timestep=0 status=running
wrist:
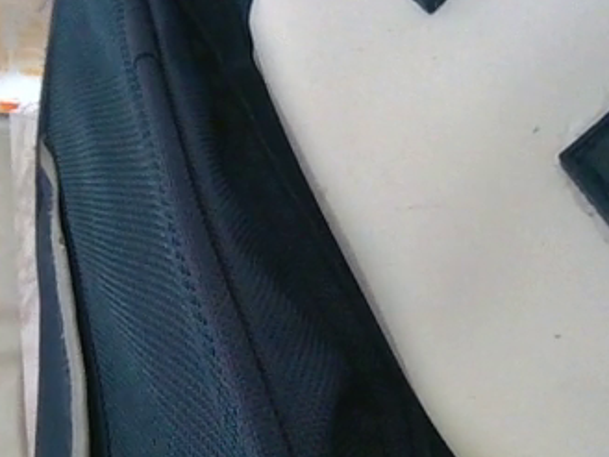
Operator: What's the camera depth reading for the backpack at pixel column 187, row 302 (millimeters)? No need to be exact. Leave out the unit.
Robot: 104
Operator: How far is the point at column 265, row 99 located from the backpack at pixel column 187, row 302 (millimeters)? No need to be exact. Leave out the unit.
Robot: 41
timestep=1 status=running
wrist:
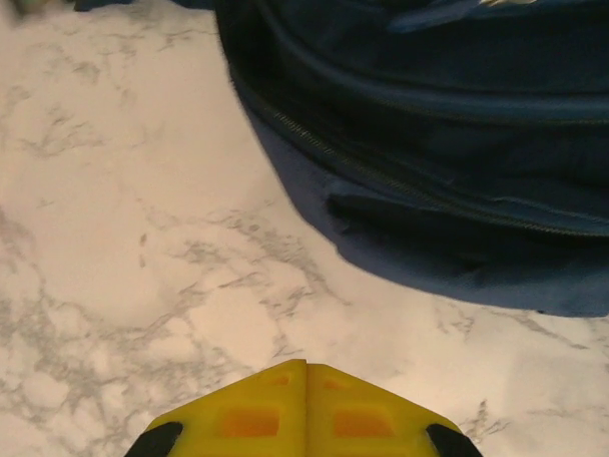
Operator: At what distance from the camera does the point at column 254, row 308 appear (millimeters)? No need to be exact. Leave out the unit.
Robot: 229
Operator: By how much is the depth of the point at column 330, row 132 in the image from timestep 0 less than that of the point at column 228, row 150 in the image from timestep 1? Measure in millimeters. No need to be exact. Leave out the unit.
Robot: 135
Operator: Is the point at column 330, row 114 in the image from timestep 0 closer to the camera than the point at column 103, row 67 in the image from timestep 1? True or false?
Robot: true
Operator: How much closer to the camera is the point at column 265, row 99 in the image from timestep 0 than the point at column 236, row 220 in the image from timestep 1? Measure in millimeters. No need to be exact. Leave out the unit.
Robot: 112
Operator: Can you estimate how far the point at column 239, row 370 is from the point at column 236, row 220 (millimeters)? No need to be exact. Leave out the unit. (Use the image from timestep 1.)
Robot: 88
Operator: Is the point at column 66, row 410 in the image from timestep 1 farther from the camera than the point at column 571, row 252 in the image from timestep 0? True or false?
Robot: true
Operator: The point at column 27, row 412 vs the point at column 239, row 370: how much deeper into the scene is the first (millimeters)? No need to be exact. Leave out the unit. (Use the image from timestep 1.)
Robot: 39
